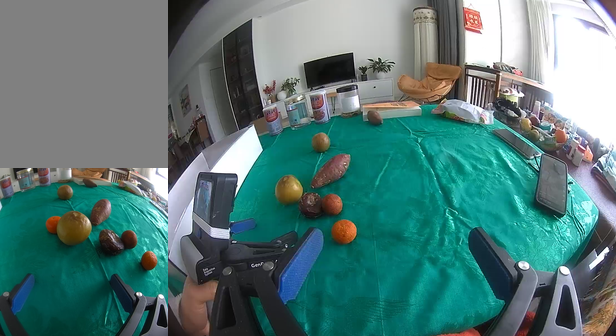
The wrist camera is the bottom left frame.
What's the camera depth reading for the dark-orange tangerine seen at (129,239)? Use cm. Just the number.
12.3
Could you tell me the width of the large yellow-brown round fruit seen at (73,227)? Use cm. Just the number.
4.9
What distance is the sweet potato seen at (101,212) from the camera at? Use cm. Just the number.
15.8
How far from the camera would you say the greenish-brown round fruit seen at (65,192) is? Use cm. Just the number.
23.0
